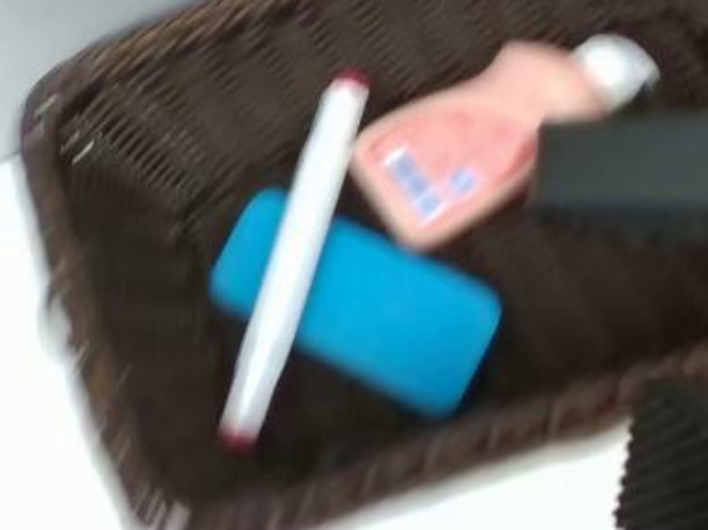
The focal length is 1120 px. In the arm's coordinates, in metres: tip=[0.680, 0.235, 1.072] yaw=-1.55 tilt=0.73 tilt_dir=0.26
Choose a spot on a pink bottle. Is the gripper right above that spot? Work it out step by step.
Pink bottle: pixel (458, 147)
Where the gripper would land: (394, 469)
Offset right in the picture ≈ 0.027 m
Offset up in the picture ≈ 0.118 m
Picture right, in the arm's axes = (cos(yaw), sin(yaw)) = (cos(-1.55), sin(-1.55)) = (0.021, -1.000)
Picture up, in the arm's axes = (-sin(yaw), cos(yaw)) = (1.000, 0.021)
Move = offset right × picture right + offset up × picture up = 0.027 × (0.021, -1.000) + 0.118 × (1.000, 0.021) = (0.119, -0.025) m
Target = tip + move = (0.680, 0.235) + (0.119, -0.025) = (0.799, 0.210) m
Length of the move = √(0.119² + (-0.025)²) = 0.122 m
Lined up (within 0.02 m)? 0.122 ≥ 0.02, so no
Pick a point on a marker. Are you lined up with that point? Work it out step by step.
Marker: pixel (295, 258)
Where the gripper would land: (394, 469)
Offset right in the picture ≈ -0.035 m
Offset up in the picture ≈ 0.078 m
Picture right, in the arm's axes = (cos(yaw), sin(yaw)) = (cos(-1.55), sin(-1.55)) = (0.021, -1.000)
Picture up, in the arm's axes = (-sin(yaw), cos(yaw)) = (1.000, 0.021)
Move = offset right × picture right + offset up × picture up = -0.035 × (0.021, -1.000) + 0.078 × (1.000, 0.021) = (0.077, 0.037) m
Target = tip + move = (0.680, 0.235) + (0.077, 0.037) = (0.757, 0.272) m
Length of the move = √(0.077² + 0.037²) = 0.085 m
Lined up (within 0.02 m)? 0.085 ≥ 0.02, so no
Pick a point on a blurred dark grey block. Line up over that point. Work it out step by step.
Blurred dark grey block: pixel (671, 165)
Where the gripper would land: (394, 469)
Offset right in the picture ≈ 0.092 m
Offset up in the picture ≈ 0.090 m
Picture right, in the arm's axes = (cos(yaw), sin(yaw)) = (cos(-1.55), sin(-1.55)) = (0.021, -1.000)
Picture up, in the arm's axes = (-sin(yaw), cos(yaw)) = (1.000, 0.021)
Move = offset right × picture right + offset up × picture up = 0.092 × (0.021, -1.000) + 0.090 × (1.000, 0.021) = (0.092, -0.090) m
Target = tip + move = (0.680, 0.235) + (0.092, -0.090) = (0.772, 0.145) m
Length of the move = √(0.092² + (-0.090)²) = 0.129 m
Lined up before moving (within 0.02 m)? 0.129 ≥ 0.02, so no
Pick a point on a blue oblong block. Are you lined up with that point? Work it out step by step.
Blue oblong block: pixel (384, 332)
Where the gripper would land: (394, 469)
Offset right in the picture ≈ -0.005 m
Offset up in the picture ≈ 0.051 m
Picture right, in the arm's axes = (cos(yaw), sin(yaw)) = (cos(-1.55), sin(-1.55)) = (0.021, -1.000)
Picture up, in the arm's axes = (-sin(yaw), cos(yaw)) = (1.000, 0.021)
Move = offset right × picture right + offset up × picture up = -0.005 × (0.021, -1.000) + 0.051 × (1.000, 0.021) = (0.051, 0.006) m
Target = tip + move = (0.680, 0.235) + (0.051, 0.006) = (0.731, 0.241) m
Length of the move = √(0.051² + 0.006²) = 0.051 m
Lined up (within 0.02 m)? 0.051 ≥ 0.02, so no
